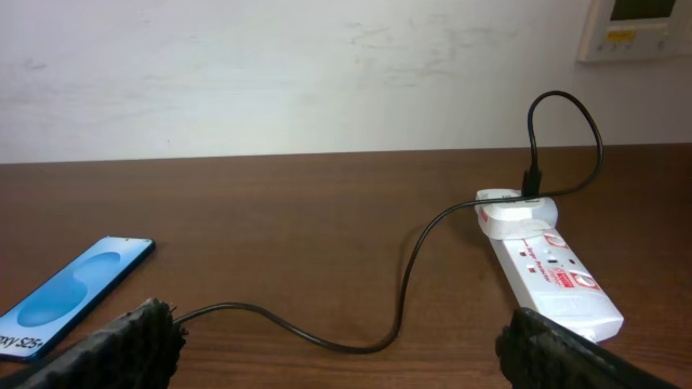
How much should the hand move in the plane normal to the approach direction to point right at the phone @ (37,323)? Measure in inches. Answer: left by 10.7, down by 6.3
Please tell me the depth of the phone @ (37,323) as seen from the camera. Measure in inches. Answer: 12.1
